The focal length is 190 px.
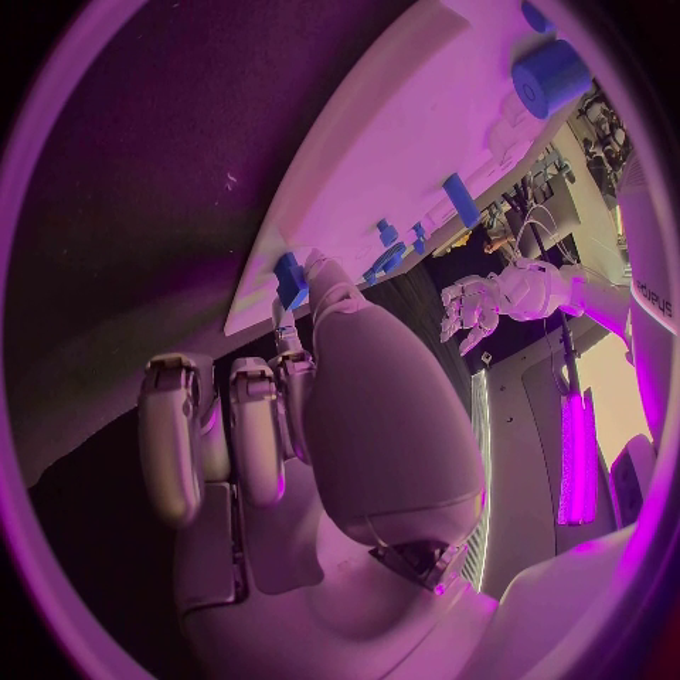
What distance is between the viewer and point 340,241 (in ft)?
0.384

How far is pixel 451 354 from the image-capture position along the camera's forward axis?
201.1 cm

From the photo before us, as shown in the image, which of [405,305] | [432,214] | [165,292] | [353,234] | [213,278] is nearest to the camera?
[165,292]

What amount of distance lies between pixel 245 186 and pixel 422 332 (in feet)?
6.165

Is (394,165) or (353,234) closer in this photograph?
(394,165)

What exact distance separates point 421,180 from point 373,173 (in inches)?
2.05

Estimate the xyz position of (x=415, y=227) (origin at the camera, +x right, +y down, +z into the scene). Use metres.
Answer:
(0.111, -0.124, 0.231)

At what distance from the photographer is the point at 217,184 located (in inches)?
2.11

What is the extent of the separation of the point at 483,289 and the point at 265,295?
388 mm

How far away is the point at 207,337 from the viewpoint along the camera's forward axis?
14.7 cm

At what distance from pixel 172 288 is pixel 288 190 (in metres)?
0.070

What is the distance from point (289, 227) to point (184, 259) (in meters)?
0.051

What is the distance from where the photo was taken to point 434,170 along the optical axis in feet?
0.312

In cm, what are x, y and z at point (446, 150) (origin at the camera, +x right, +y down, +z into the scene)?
(6.6, -9.0, 8.0)

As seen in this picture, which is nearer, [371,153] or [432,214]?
[371,153]

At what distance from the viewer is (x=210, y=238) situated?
71 millimetres

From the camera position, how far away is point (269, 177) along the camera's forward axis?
0.067 m

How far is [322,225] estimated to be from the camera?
0.088 metres

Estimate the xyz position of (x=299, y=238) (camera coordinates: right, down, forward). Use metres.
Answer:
(-0.017, -0.039, 0.086)

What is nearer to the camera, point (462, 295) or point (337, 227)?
point (337, 227)

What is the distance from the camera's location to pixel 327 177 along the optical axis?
63mm

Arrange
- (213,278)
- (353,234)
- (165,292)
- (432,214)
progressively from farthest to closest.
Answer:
(432,214), (353,234), (213,278), (165,292)

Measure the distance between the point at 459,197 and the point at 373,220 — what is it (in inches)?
2.97
